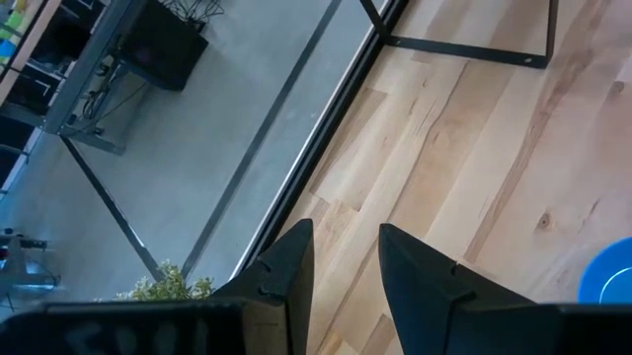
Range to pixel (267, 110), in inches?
72.8 inches
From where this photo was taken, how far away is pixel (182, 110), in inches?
91.6 inches
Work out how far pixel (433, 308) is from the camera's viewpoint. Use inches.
2.7 inches
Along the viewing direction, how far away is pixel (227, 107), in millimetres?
2057 millimetres
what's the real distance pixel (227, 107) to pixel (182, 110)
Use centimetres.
49.4 centimetres
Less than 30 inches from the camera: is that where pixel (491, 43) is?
yes
